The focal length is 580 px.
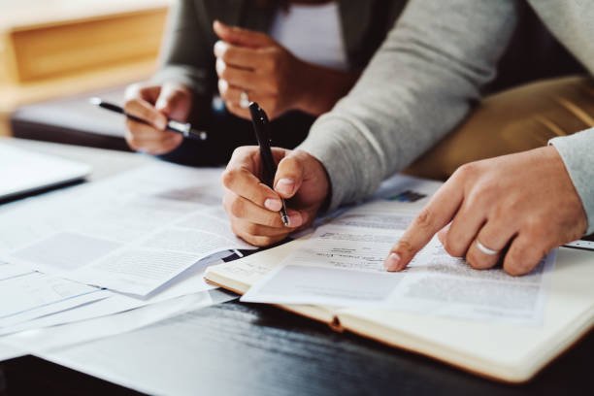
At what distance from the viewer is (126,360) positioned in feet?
1.53

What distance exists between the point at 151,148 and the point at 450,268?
620 mm

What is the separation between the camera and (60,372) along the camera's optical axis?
49cm

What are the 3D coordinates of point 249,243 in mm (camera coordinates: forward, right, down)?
(660, -54, 51)

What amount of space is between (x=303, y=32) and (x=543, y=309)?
3.02 ft

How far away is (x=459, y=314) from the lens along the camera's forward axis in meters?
0.45

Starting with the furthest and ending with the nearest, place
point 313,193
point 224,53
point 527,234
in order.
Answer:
point 224,53, point 313,193, point 527,234

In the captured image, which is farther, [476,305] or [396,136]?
[396,136]

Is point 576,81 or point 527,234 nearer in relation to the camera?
point 527,234

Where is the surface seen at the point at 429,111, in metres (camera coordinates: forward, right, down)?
(0.85, 0.19, -0.13)

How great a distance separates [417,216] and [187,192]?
0.44 m

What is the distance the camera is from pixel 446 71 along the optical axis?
34.1 inches

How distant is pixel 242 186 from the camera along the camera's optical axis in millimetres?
631

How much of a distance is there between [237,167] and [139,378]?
0.90 ft

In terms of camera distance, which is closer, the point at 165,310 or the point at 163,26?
the point at 165,310

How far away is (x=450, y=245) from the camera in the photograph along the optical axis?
55cm

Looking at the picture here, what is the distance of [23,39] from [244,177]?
2139 mm

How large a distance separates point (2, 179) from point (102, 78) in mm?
1616

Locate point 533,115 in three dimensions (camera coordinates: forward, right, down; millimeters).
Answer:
(890, 363, -126)

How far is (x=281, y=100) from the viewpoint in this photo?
922 millimetres

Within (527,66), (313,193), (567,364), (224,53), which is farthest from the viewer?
(527,66)

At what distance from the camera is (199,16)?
49.7 inches

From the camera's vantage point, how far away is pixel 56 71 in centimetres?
253
